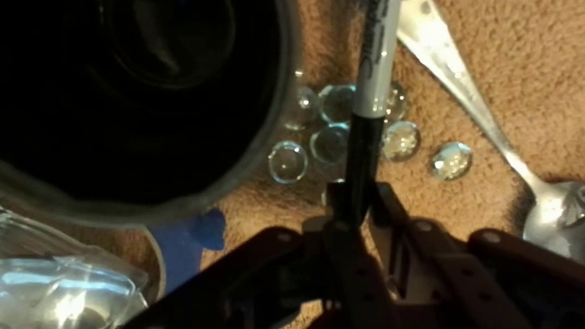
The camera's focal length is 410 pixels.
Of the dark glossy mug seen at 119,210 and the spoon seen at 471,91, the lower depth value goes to the dark glossy mug.
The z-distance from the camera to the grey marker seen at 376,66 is 5 inches.
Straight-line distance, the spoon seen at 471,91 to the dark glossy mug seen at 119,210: 6 inches.
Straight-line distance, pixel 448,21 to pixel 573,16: 2 inches.
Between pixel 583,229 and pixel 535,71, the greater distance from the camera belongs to pixel 583,229.
